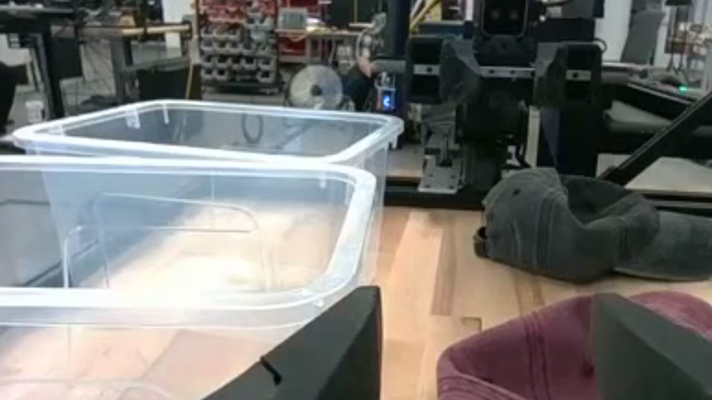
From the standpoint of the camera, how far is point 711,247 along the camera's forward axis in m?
0.479

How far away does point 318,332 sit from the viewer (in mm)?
84

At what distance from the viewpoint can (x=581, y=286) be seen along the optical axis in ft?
1.569

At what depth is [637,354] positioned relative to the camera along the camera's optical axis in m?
0.083

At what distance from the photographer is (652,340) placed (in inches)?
3.15

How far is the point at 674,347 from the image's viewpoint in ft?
0.253

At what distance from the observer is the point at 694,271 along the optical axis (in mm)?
479

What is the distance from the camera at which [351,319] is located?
8.9cm

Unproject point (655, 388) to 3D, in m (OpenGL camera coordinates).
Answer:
(0.042, -0.026, -0.078)

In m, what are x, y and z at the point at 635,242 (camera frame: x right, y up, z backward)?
(0.240, -0.036, -0.484)
